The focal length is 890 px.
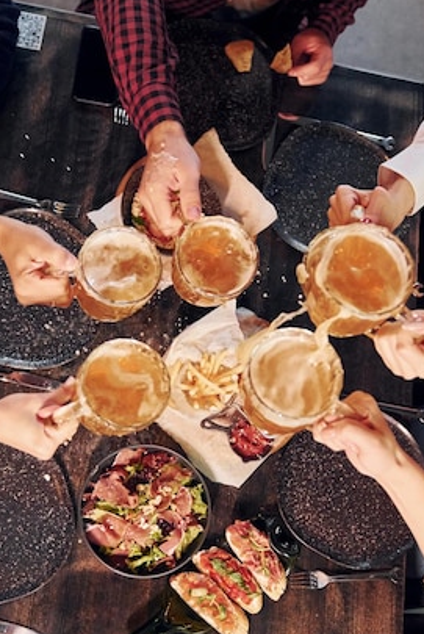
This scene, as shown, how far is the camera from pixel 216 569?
1.92 metres

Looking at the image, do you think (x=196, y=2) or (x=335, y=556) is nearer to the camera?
(x=335, y=556)

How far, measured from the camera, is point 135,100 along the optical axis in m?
2.12

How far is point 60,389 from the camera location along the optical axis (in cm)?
175

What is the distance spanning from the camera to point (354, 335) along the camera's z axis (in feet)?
6.72

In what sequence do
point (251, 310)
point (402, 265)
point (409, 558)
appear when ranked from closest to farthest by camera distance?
point (402, 265) → point (251, 310) → point (409, 558)

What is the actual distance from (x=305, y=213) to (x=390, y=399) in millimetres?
510

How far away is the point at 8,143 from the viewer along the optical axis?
222 cm

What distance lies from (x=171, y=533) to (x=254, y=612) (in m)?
0.26

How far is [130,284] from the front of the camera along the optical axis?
189 centimetres

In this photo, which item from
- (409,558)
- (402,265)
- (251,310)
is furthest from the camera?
(409,558)

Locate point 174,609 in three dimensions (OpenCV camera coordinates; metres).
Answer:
(-0.08, 0.64, 1.91)

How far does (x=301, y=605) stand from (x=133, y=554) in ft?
1.33

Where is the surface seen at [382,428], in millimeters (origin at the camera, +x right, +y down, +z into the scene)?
(361, 235, 1872)

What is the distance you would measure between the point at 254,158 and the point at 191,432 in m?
0.74

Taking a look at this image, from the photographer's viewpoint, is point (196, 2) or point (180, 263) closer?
point (180, 263)

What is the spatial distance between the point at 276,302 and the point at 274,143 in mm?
438

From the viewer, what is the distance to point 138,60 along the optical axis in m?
2.13

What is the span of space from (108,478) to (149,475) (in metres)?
0.09

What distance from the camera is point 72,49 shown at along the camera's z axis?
2334mm

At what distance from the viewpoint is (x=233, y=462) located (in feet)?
6.65

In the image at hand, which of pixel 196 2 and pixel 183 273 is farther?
pixel 196 2

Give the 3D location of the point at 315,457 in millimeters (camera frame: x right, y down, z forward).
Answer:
(242, 330, 2067)
